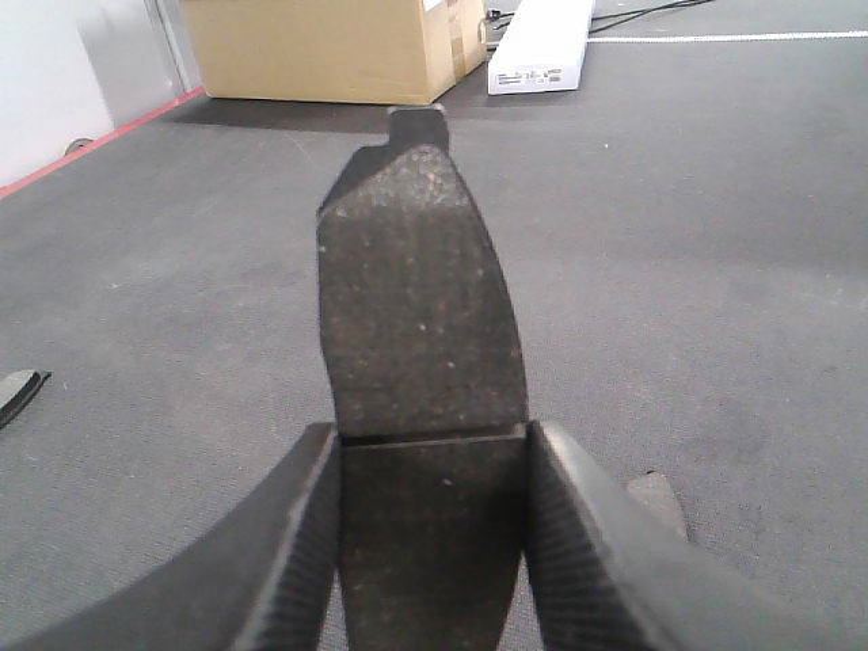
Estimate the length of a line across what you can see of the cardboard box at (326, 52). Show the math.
Real size ≈ 51.2 cm
Endpoints: (194, 52), (486, 52)
Size in the image = 486 - 194 = 292 px
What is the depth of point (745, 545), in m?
0.367
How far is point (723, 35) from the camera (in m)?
1.166
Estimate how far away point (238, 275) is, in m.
0.682
